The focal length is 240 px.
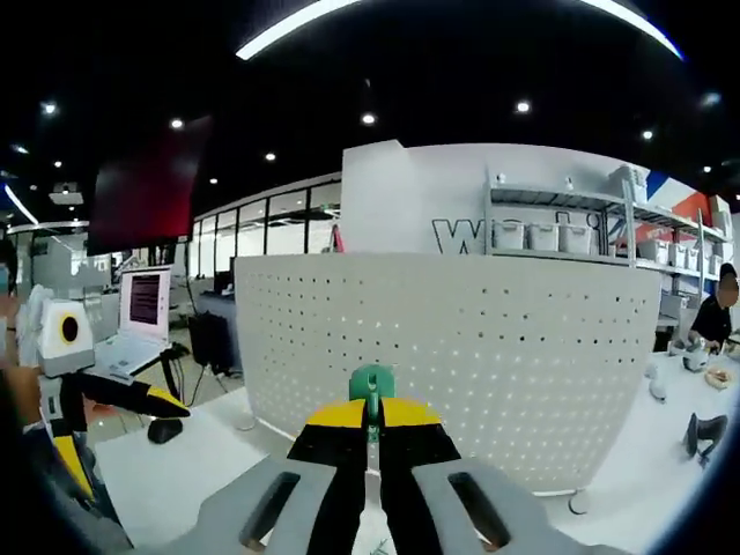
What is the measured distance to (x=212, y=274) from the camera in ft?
16.23

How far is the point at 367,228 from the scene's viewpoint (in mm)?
2727

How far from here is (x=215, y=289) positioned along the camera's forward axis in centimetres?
243.3

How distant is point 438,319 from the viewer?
27.8 centimetres

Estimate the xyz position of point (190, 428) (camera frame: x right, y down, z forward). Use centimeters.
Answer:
(-41.5, 32.3, 36.3)

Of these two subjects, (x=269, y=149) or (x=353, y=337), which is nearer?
(x=353, y=337)

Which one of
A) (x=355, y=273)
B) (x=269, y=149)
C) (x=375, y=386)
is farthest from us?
(x=269, y=149)

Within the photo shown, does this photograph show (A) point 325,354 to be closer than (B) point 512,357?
No

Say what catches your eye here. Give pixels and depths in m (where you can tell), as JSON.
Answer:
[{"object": "laptop", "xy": [139, 312]}, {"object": "board", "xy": [463, 337], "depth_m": 0.267}, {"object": "green hook", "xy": [371, 389], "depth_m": 0.124}]

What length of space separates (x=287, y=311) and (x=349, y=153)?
2.88 m

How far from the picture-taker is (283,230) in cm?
414.5

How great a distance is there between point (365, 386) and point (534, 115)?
3038mm

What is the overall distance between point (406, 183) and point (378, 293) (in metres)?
2.55

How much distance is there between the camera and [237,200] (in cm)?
455.4

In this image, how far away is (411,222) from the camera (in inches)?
102.36

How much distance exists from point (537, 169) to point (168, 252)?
4234mm

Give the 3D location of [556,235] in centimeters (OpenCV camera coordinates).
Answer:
(154.5, -42.6, 161.0)

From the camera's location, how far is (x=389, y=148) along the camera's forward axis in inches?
101.06
